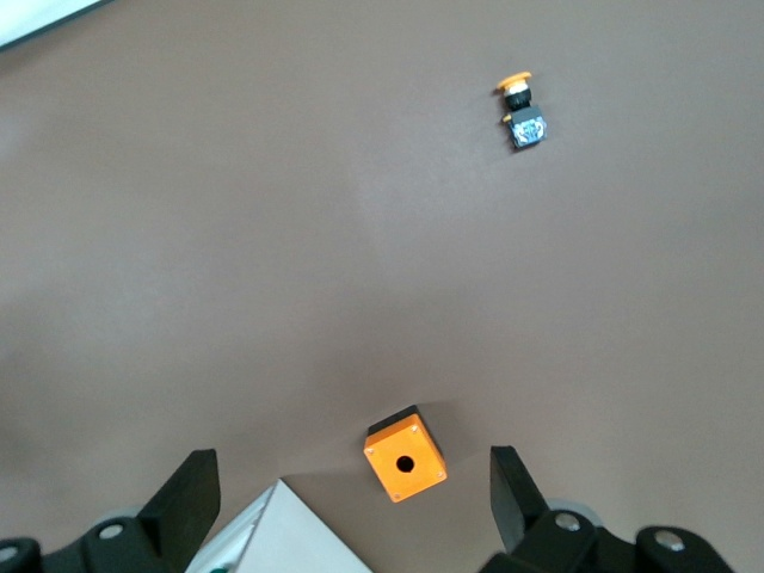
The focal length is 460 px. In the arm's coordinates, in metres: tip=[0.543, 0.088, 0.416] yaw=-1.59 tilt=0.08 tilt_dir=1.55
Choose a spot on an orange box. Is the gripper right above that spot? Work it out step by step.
Orange box: pixel (404, 456)
Spot straight below the gripper: (400, 297)
Offset right in the image ≈ 0.004 m
Offset up in the image ≈ -0.184 m
Image right, in the arm's axes = (cos(yaw), sin(yaw)) = (cos(-1.59), sin(-1.59)) = (-0.019, -1.000)
Image up, in the arm's axes = (-sin(yaw), cos(yaw)) = (1.000, -0.019)
Move = offset right × image right + offset up × image up = 0.004 × (-0.019, -1.000) + (-0.184) × (1.000, -0.019) = (-0.184, -0.001) m
Target = tip + move = (0.543, 0.088) + (-0.184, -0.001) = (0.359, 0.087) m
Distance to move = √((-0.184)² + (-0.001)²) = 0.184 m
Lined up (within 0.02 m)? 0.184 ≥ 0.02, so no
